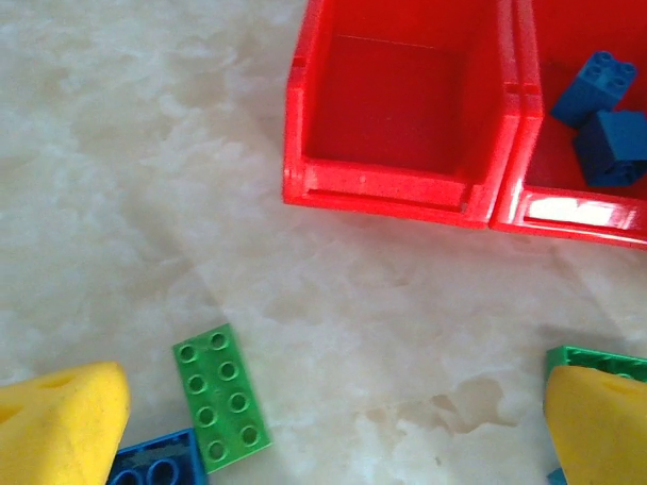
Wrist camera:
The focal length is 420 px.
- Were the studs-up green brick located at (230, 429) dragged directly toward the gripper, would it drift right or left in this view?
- right
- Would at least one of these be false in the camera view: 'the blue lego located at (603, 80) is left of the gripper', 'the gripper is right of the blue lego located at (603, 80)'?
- yes
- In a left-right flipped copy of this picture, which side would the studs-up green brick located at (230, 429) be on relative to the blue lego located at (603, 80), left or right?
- right
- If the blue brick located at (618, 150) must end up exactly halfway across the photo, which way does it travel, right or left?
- left
